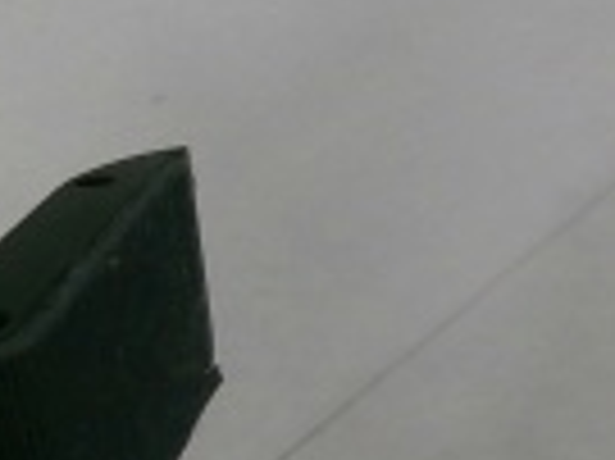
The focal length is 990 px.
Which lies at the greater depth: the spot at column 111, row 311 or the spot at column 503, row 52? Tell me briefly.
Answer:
The spot at column 503, row 52 is more distant.
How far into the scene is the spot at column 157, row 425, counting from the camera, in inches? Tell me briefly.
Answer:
I'd estimate 3.9in.
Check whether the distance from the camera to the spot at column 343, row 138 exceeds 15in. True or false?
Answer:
false
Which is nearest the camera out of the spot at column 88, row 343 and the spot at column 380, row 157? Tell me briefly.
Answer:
The spot at column 88, row 343, it seems.
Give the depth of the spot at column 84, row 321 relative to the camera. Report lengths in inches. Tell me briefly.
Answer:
Looks like 3.3in.
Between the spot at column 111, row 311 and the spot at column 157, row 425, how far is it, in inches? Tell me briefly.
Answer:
That's roughly 0.6in.
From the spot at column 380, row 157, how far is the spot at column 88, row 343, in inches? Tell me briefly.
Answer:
About 4.3in, straight-line.
